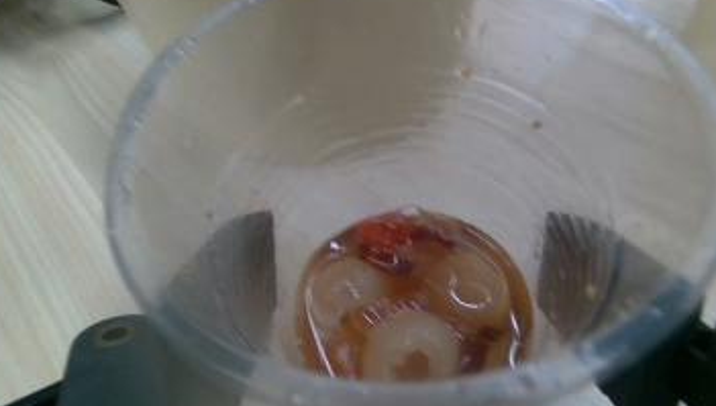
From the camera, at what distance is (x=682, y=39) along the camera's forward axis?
17.5cm

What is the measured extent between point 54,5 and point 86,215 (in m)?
0.19

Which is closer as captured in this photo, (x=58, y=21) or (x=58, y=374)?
(x=58, y=374)

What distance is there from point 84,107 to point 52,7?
118 mm

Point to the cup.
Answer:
(419, 205)

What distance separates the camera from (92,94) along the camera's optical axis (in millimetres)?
225

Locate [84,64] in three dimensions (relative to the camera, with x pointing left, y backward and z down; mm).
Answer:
(146, -242, -74)

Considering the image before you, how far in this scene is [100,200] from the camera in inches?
7.09

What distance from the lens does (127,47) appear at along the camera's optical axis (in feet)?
0.81

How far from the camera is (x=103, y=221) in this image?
173 millimetres

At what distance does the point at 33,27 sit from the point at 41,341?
21.6 centimetres

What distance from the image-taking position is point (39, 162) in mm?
198

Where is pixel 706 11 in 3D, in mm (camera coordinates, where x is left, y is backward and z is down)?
(-131, -163, -72)

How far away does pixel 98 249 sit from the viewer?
16.5cm

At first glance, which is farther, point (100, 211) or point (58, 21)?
point (58, 21)

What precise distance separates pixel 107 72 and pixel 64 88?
0.02 metres

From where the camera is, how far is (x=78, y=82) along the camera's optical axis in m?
0.23
